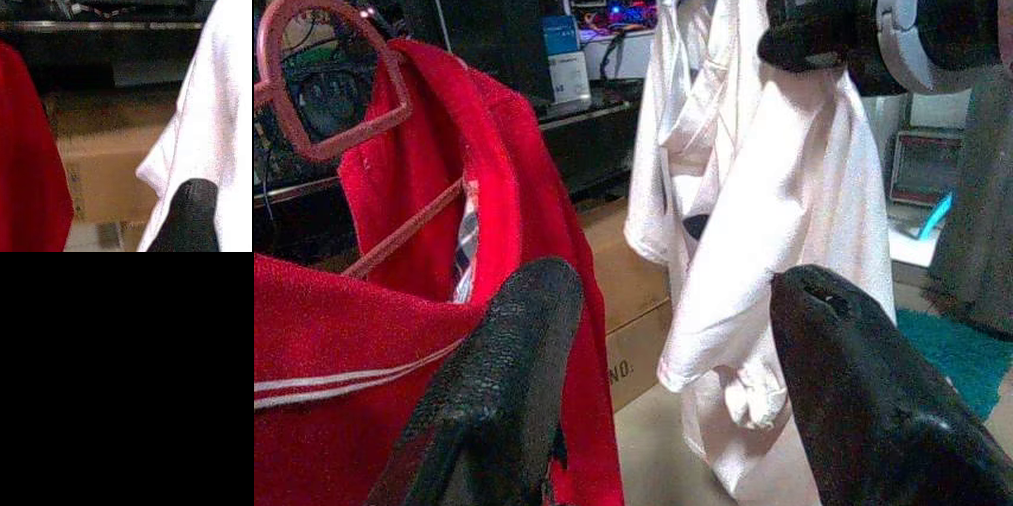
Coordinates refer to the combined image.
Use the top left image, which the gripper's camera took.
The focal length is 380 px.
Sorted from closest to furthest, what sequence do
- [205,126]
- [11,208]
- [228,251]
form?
1. [228,251]
2. [205,126]
3. [11,208]

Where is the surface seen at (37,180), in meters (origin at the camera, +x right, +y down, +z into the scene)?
(-0.068, 0.044, 0.312)

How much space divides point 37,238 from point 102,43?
37.9 centimetres

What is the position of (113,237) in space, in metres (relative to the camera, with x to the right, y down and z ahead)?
(-0.035, 0.314, 1.072)

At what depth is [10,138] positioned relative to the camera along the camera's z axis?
0.936 ft

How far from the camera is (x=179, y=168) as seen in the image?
95 mm

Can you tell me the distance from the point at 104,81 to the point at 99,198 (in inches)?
12.23

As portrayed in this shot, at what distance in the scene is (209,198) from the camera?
71mm

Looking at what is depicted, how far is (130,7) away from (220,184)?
59.2cm

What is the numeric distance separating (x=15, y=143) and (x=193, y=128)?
0.218m

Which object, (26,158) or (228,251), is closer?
(228,251)

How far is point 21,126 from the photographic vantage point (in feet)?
0.963

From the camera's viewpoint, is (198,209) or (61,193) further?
(61,193)

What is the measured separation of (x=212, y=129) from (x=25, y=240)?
261mm

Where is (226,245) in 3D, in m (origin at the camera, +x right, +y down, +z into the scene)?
(0.017, 0.021, 0.063)

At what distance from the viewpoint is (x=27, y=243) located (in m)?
0.314

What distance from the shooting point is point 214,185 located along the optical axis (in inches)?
2.91

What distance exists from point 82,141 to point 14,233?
1.645ft

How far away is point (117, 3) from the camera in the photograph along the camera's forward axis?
619mm

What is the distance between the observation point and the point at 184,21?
2.098 feet

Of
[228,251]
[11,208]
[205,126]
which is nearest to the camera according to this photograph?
[228,251]

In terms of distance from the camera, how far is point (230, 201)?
6.6cm
